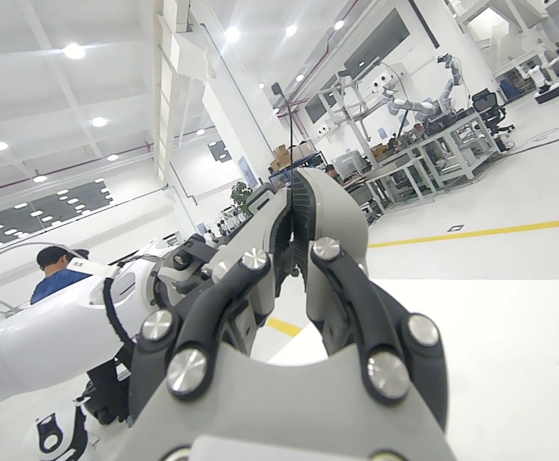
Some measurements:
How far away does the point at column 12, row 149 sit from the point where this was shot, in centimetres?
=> ~498 cm
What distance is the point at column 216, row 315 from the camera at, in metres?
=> ~0.08 m
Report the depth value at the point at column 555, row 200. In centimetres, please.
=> ~195 cm
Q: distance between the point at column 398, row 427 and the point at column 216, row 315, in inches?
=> ~2 in
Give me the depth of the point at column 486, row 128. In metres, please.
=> ~3.64 m
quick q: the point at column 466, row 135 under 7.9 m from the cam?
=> Yep
